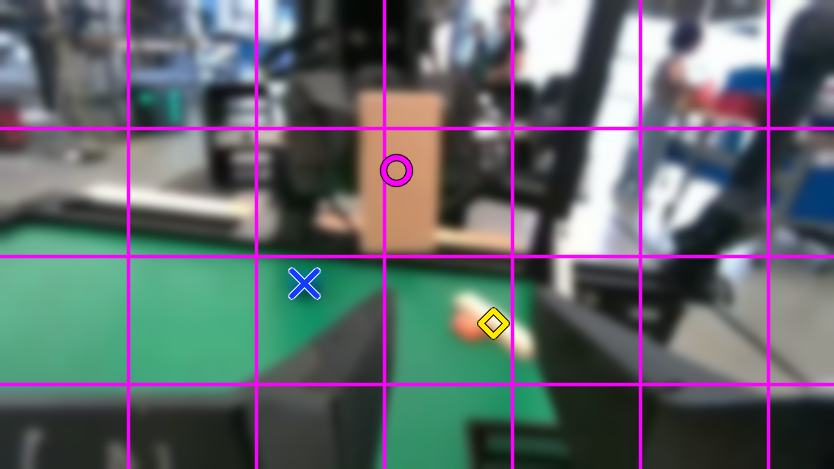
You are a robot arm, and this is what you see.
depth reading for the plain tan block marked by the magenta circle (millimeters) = 164
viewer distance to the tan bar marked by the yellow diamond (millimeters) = 475
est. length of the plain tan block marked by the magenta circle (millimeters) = 62
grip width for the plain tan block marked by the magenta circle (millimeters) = 32
